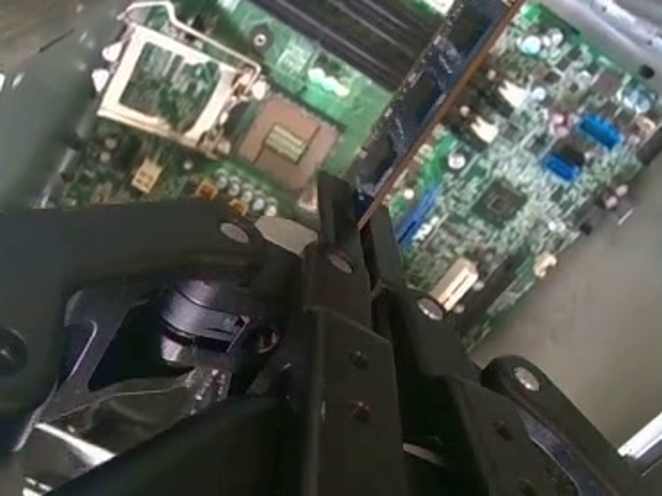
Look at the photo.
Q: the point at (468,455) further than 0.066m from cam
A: Yes
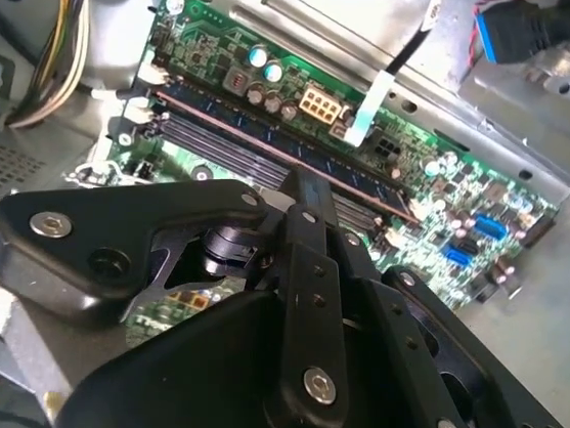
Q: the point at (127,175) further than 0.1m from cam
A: Yes
